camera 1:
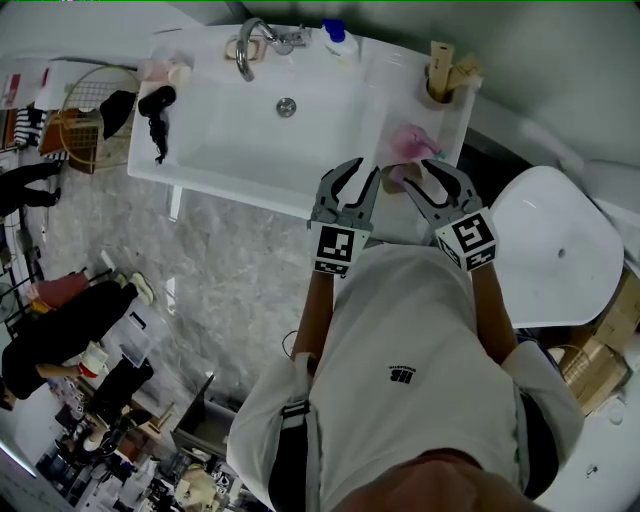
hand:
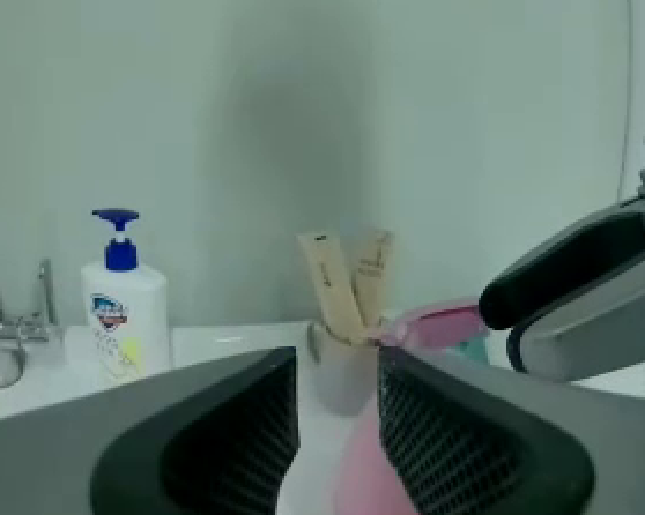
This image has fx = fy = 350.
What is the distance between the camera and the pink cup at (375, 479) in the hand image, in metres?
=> 0.239 meters.
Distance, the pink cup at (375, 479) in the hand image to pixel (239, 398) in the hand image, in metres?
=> 0.203 meters.
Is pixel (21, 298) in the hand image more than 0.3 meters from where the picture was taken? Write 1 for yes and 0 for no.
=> 1
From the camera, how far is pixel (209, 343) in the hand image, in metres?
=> 0.441 meters.
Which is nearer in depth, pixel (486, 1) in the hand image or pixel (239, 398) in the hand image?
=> Pixel (239, 398) in the hand image.
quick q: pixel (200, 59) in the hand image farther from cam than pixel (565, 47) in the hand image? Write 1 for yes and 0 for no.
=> 0
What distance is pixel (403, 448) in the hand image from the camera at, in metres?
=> 0.105 meters.
